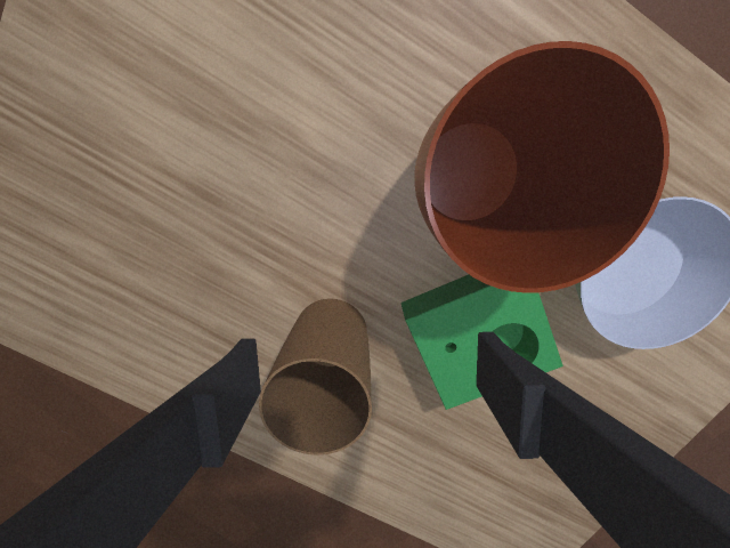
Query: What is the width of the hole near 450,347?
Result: 0.7 cm.
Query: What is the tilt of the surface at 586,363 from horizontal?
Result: 0 degrees.
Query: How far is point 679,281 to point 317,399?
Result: 25.7 cm.
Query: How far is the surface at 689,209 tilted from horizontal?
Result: 69 degrees.
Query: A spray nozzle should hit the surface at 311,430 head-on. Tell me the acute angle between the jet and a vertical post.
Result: 90 degrees.
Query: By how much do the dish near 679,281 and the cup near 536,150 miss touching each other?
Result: 4.1 cm.
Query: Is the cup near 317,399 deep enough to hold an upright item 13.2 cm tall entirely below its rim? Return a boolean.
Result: False
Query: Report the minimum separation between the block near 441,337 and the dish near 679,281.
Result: 2.2 cm.
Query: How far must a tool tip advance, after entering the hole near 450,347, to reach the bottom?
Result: 1.0 cm.
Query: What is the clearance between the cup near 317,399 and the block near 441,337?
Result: 2.8 cm.
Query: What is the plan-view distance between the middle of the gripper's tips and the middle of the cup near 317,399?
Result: 5.1 cm.
